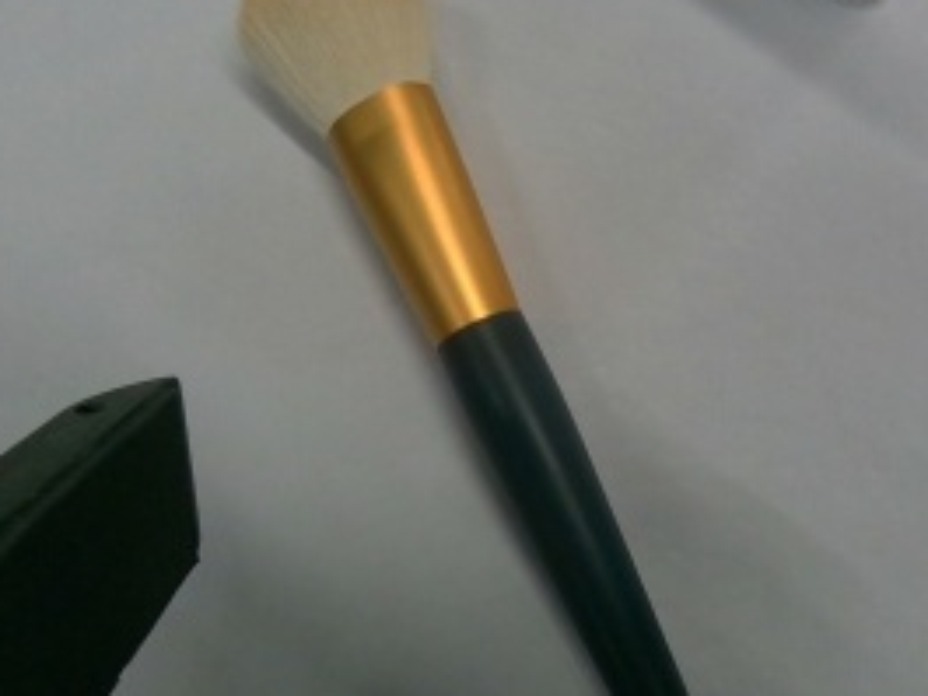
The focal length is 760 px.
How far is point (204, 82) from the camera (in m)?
0.156
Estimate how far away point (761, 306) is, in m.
0.147
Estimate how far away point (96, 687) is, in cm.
7.1
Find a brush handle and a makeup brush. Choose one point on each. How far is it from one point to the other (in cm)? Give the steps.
Brush handle: pixel (506, 386), depth ≈ 12.7 cm
Makeup brush: pixel (337, 29), depth ≈ 13.6 cm
Gap in the image plane ≈ 7.0 cm
Depth gap = 13.6 − 12.7 = 0.9 cm
Distance = √(gap in the image plane² + depth gap²) = √(7.0² + 0.9²) = 7.1 cm
